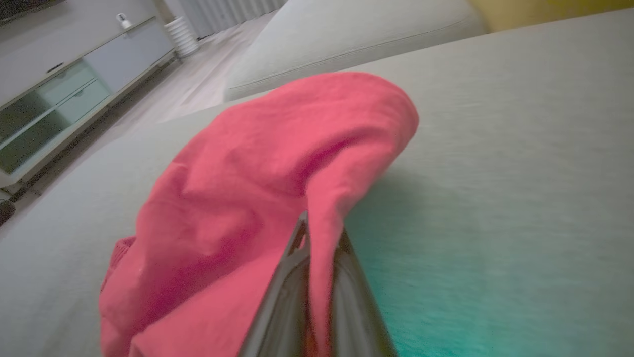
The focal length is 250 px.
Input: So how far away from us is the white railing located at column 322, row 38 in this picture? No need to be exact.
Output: white railing not visible
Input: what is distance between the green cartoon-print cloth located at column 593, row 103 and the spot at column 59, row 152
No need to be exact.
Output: not in the image
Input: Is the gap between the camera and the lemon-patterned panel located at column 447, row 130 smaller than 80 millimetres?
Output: not in view
Input: How far away does the red cloth located at column 265, row 167 sit from the point where this was shot? No need to be exact.
Output: 110 millimetres
Input: Depth reading at the low cabinet? No need to be exact.
Output: 1765 millimetres
